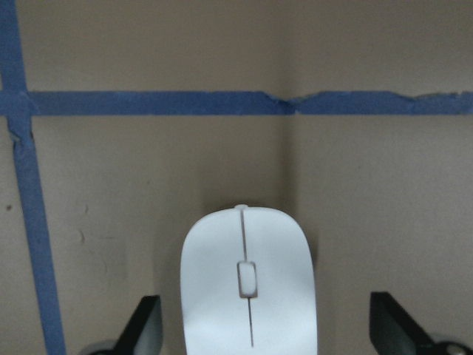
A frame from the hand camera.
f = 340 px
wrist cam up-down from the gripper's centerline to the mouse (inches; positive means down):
-0.6
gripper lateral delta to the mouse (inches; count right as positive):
-0.3
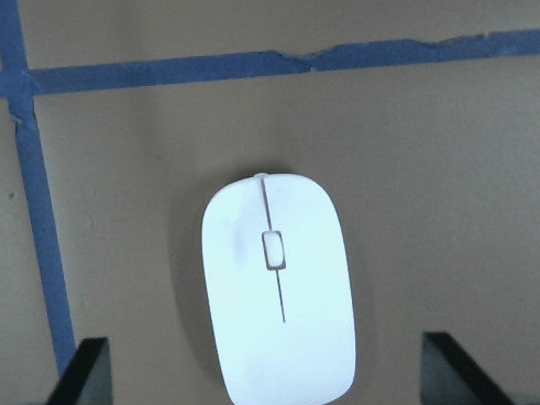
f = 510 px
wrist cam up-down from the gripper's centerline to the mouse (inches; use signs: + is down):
-0.7
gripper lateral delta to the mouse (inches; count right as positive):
0.3
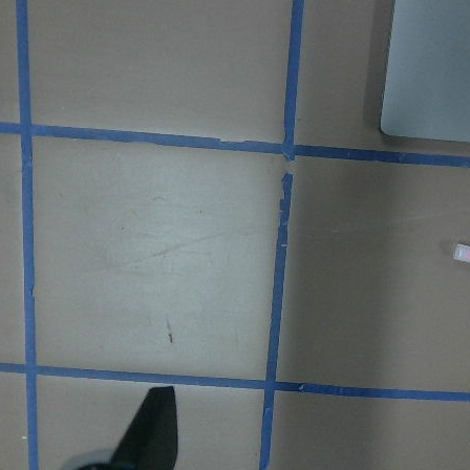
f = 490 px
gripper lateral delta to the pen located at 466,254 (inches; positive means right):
6.2
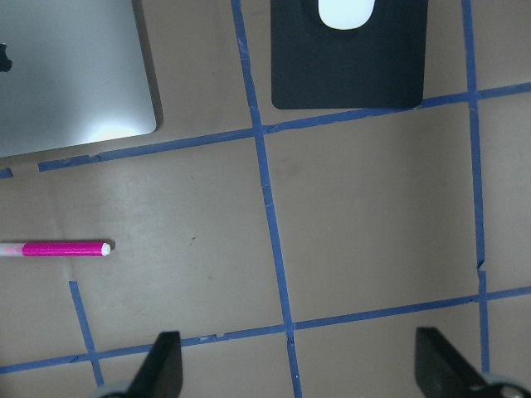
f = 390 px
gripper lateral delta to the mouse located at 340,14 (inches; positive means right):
2.4
